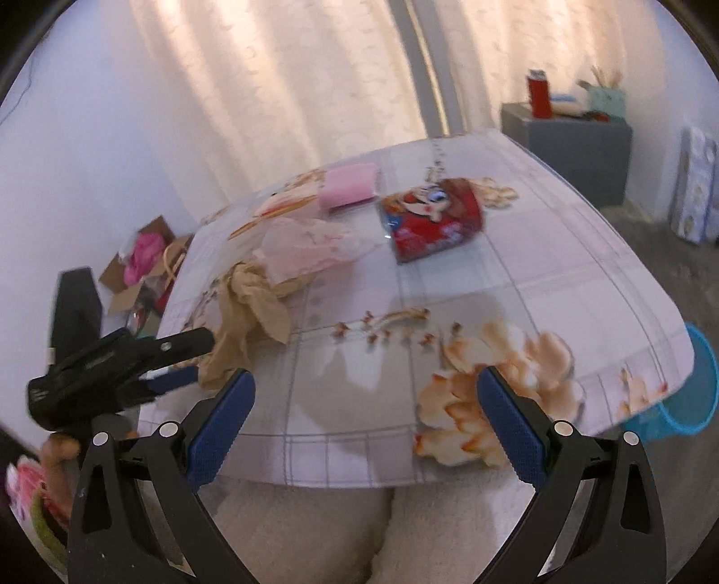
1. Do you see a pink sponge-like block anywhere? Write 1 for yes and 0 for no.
1
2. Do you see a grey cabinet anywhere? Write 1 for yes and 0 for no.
1
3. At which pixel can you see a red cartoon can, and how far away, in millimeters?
(x=432, y=218), 222 mm
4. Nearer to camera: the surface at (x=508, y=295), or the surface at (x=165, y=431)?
the surface at (x=165, y=431)
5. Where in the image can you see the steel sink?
I can't tell, because I don't see any steel sink.
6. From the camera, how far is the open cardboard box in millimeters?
about 918 mm
